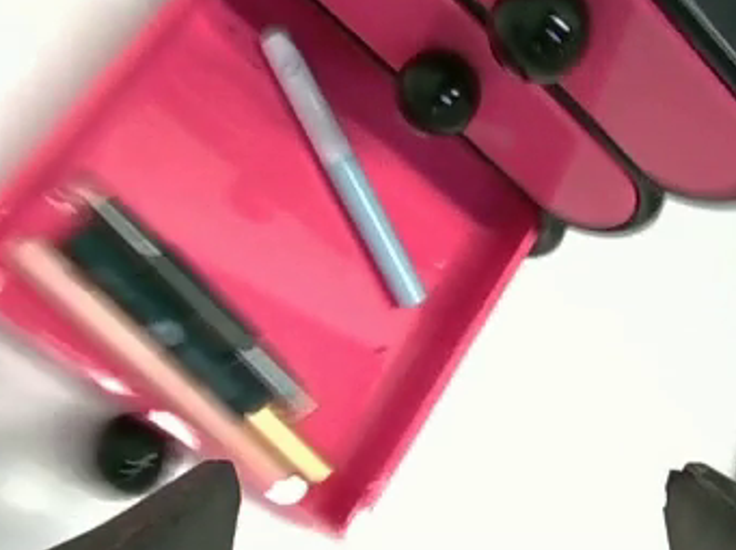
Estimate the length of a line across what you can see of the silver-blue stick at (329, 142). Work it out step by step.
Real size ≈ 12.8 cm
Edge pixels: (271, 31), (414, 305)
Apparent size = sqrt((414 - 271)^2 + (305 - 31)^2) = 309 px
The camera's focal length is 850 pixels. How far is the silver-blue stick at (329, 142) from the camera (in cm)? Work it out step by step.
Depth = focal length * real size / apparent size = 850 * 12.8 / 309 = 35.2 cm
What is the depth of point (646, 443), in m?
0.469
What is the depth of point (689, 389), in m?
0.491
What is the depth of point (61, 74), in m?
0.321
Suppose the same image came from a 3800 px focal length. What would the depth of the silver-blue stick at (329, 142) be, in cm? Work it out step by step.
Depth = focal length * real size / apparent size = 3800 * 12.8 / 309 = 157.4 cm
